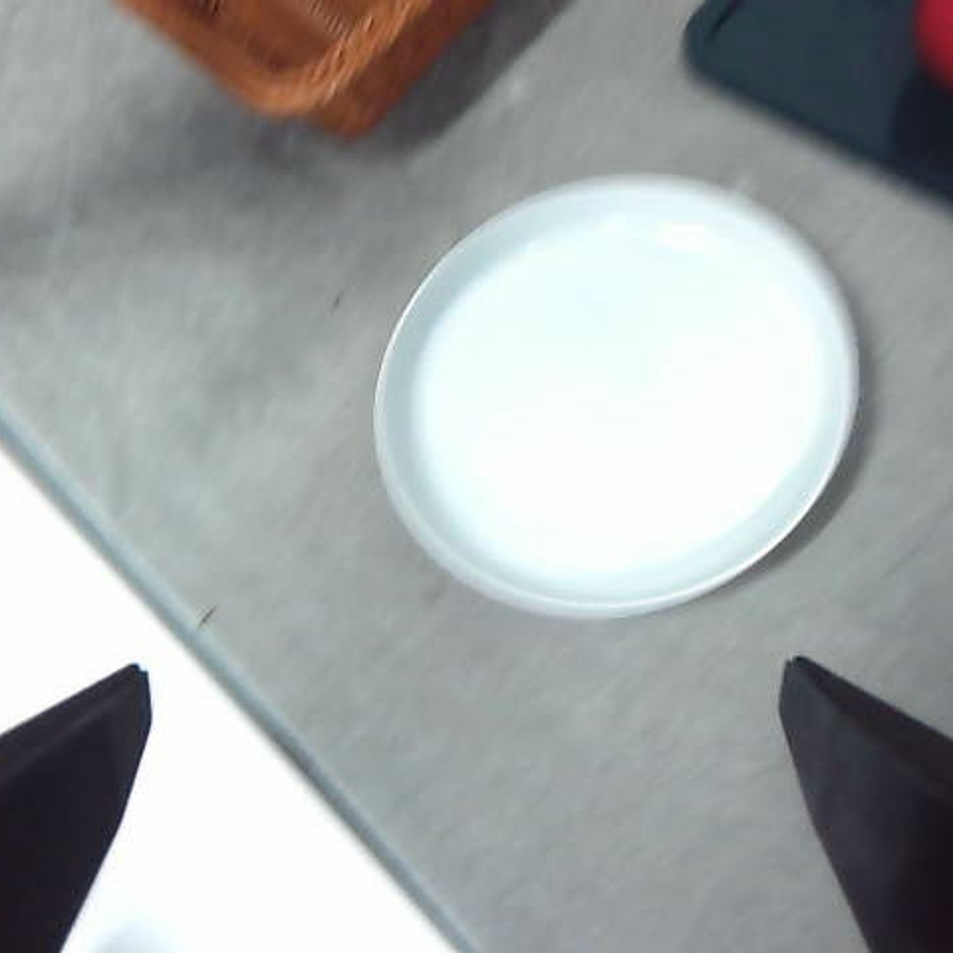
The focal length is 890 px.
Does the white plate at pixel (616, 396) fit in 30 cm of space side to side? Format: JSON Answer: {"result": true}
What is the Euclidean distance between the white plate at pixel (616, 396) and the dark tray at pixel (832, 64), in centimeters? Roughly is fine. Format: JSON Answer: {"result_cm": 17}
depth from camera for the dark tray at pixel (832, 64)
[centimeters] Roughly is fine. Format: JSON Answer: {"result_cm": 38}
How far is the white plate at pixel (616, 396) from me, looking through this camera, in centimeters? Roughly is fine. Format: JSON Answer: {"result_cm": 36}
